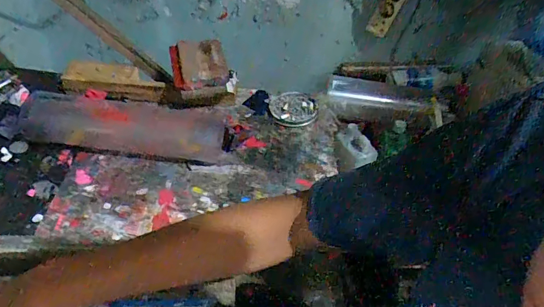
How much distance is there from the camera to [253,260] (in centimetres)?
40.6

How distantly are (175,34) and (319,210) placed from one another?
0.84 meters

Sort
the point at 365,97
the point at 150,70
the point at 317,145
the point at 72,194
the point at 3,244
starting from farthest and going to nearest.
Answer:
the point at 365,97, the point at 150,70, the point at 317,145, the point at 72,194, the point at 3,244

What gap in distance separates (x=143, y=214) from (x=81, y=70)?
1.145 ft

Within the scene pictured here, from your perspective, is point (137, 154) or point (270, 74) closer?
point (137, 154)

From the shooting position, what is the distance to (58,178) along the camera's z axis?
1.959 ft

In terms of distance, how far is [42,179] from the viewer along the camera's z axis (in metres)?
0.59

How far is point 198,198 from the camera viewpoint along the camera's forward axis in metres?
0.60

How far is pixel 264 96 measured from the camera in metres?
0.77

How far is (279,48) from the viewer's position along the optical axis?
110.8 centimetres

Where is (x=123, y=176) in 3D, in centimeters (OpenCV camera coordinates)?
(-23.9, 3.7, 61.2)

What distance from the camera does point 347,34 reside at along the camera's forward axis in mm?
1086

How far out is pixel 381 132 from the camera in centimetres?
82.8

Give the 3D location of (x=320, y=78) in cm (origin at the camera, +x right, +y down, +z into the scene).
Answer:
(15.9, -24.2, 123.2)

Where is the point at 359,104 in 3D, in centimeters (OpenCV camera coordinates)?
(21.8, -12.0, 94.0)

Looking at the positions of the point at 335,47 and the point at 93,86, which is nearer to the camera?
the point at 93,86

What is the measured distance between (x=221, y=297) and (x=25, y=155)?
0.43 meters

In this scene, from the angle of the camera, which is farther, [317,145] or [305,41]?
[305,41]

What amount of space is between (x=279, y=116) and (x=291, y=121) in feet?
0.09

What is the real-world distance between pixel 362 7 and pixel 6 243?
0.91 metres

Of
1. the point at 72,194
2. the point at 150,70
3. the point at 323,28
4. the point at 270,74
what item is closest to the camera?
the point at 72,194

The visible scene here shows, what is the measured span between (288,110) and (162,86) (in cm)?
24.9

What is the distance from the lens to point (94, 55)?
1.05 m
